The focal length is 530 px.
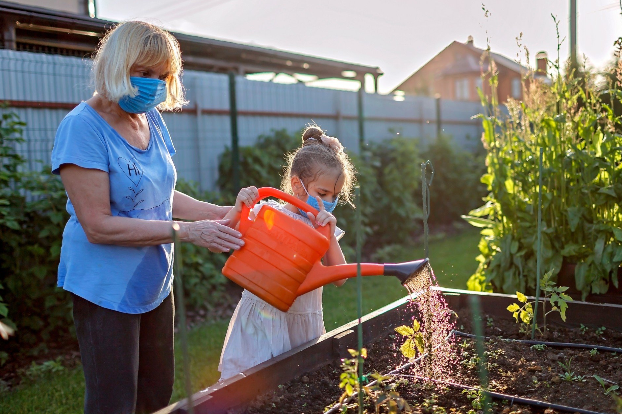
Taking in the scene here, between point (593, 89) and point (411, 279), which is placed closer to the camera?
point (411, 279)

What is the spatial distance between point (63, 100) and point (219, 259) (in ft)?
5.96

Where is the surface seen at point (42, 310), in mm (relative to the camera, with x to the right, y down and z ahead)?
(-1744, 669, 3484)

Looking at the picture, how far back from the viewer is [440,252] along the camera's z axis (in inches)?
260

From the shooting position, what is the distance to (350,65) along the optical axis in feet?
32.4

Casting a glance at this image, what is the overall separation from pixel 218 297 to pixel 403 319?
2626 millimetres

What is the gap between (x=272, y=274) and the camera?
4.99ft

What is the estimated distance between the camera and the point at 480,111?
11833mm

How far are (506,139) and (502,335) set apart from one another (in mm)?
1635

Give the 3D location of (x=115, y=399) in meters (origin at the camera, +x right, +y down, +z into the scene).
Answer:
(-0.58, 0.58, 1.60)

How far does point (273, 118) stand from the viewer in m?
6.54

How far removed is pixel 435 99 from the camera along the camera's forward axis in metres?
10.3

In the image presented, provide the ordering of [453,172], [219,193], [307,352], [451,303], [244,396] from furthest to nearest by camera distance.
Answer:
1. [453,172]
2. [219,193]
3. [451,303]
4. [307,352]
5. [244,396]

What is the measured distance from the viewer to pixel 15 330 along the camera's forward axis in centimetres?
331

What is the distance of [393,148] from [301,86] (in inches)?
64.9

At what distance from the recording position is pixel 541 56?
3.04 meters

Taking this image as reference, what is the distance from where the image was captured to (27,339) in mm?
3419

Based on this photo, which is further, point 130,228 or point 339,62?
point 339,62

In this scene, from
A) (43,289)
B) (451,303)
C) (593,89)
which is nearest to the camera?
(451,303)

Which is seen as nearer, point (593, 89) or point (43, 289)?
point (593, 89)

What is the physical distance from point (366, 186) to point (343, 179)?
477 centimetres

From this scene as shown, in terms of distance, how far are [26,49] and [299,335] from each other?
5.71 m

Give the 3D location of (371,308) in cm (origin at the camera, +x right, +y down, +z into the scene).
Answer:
(48, 80, 420)
